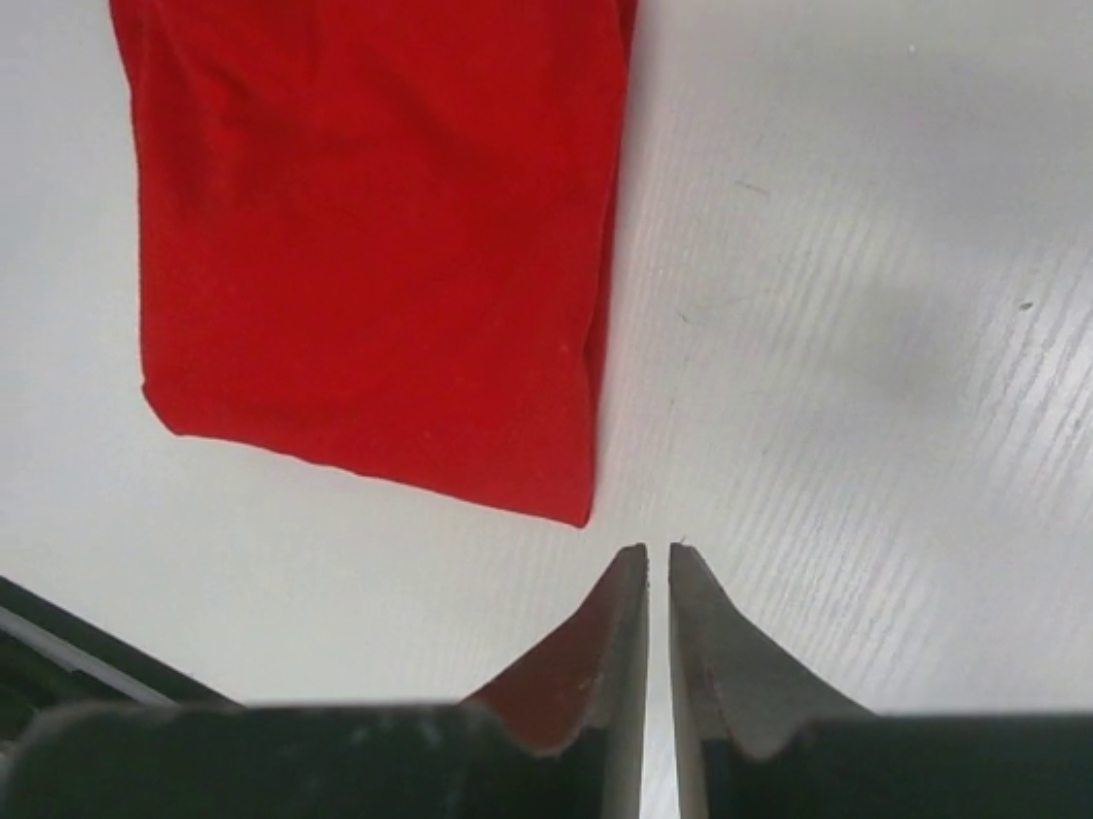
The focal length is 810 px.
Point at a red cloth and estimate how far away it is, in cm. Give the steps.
Location: (378, 149)
Opposite edges: (141, 244), (609, 244)
Span in the image = 609 − 141 = 468 px
Real span ≈ 15.5 cm
Depth = focal length × real span / span in the image = 810 × 15.5 / 468 = 26.8 cm
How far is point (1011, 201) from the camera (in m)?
0.22
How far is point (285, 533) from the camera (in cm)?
32.1
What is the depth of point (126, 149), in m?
0.30
